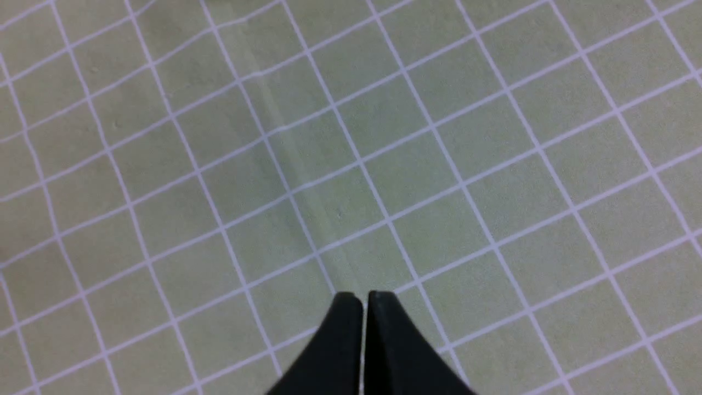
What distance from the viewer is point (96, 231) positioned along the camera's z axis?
31.2cm

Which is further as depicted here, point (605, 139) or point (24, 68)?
point (24, 68)

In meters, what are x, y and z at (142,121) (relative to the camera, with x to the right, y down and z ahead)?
(-0.135, -0.053, 0.320)

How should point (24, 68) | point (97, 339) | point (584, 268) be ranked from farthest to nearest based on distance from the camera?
1. point (24, 68)
2. point (97, 339)
3. point (584, 268)

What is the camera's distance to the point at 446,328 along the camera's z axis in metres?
0.279

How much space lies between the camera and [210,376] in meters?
0.292

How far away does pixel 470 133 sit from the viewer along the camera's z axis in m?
0.293

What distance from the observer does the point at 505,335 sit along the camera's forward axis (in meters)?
0.275

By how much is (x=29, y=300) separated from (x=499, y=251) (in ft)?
0.949

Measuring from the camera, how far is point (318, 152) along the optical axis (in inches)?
11.93

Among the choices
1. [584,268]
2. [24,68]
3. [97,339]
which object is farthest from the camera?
[24,68]

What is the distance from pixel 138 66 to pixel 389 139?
0.565ft

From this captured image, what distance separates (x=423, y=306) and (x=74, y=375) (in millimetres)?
215

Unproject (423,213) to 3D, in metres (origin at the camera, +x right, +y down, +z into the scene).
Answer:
(0.041, 0.005, 0.290)

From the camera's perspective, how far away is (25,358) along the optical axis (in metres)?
0.307

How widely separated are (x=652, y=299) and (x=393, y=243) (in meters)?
0.143

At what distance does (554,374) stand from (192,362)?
0.205 m

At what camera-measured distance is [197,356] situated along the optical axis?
29.5 centimetres

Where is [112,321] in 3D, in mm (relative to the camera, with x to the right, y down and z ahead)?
(-147, 72, 303)

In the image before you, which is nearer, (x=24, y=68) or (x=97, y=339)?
(x=97, y=339)

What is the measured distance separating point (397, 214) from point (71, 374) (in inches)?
8.68

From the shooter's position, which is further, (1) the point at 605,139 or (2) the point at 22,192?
(2) the point at 22,192

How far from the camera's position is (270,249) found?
29.8 centimetres
